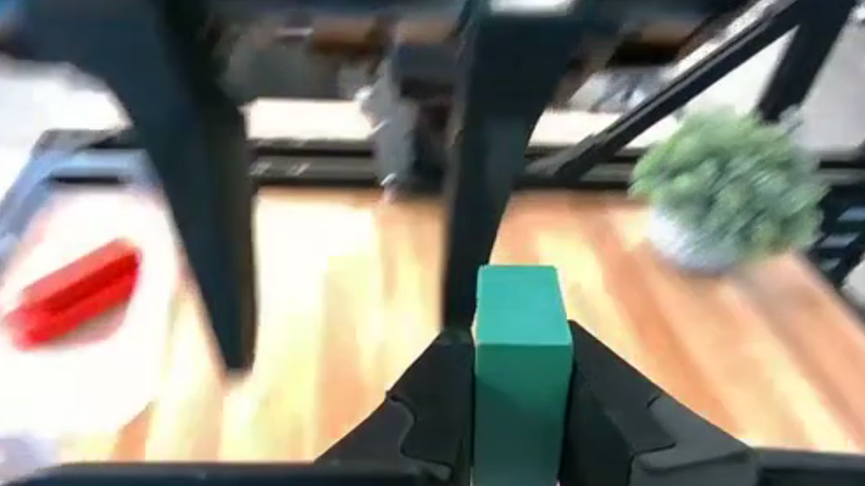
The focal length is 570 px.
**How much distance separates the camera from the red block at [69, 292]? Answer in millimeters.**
Approximately 387 mm.

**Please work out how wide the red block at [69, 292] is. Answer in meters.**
Approximately 0.041 m.

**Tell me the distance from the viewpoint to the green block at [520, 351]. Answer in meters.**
Approximately 0.082 m.

